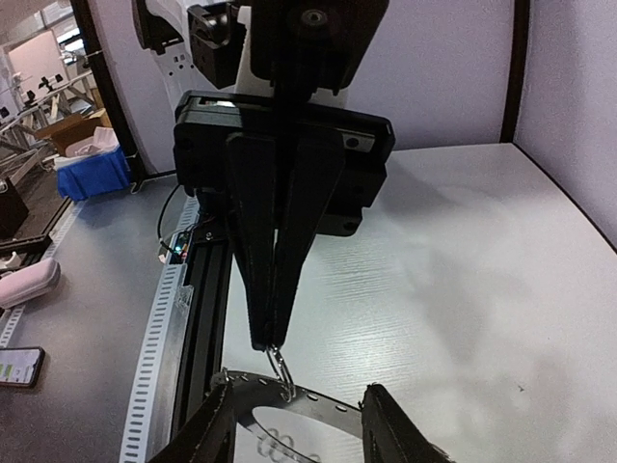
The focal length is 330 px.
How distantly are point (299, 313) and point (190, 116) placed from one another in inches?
14.26

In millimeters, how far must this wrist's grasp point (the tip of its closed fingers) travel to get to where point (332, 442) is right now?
280

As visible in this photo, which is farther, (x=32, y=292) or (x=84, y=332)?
(x=32, y=292)

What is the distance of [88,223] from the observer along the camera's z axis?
2.326 ft

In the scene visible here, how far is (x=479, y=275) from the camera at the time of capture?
0.45 meters

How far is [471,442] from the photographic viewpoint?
27.4 cm

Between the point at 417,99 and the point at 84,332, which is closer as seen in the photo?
the point at 84,332

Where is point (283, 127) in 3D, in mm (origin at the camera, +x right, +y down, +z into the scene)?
(-7, -43, 132)

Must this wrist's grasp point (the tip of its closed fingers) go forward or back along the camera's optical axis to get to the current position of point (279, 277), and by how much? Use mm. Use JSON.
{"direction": "forward", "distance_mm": 19}

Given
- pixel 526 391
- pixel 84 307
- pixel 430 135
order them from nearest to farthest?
pixel 526 391, pixel 84 307, pixel 430 135

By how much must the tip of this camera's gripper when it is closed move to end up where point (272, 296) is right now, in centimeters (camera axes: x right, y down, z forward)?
(-1.0, -3.0, 1.8)

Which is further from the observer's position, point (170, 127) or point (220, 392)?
point (170, 127)

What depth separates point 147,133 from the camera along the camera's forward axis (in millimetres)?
751

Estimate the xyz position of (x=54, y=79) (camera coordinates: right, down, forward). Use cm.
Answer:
(-342.6, -212.9, 336.8)

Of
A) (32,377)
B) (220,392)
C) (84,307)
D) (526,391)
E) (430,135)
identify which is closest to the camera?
(220,392)

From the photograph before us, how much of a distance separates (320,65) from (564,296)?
1.677 ft

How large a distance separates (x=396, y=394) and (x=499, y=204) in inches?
16.88

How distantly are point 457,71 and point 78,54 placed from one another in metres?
5.07

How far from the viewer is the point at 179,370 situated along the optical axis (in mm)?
397

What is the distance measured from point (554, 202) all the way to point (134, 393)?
82.5 centimetres

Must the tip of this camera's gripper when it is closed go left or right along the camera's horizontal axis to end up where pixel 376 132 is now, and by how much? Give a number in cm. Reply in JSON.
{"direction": "right", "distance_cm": 3.6}

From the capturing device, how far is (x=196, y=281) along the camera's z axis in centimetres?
52.1

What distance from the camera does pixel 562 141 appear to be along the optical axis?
57.3 centimetres

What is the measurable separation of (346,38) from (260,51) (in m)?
0.03

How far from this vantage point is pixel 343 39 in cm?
8.5

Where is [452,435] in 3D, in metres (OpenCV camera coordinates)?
(0.166, 0.221, 0.286)

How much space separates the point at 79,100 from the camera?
369.7cm
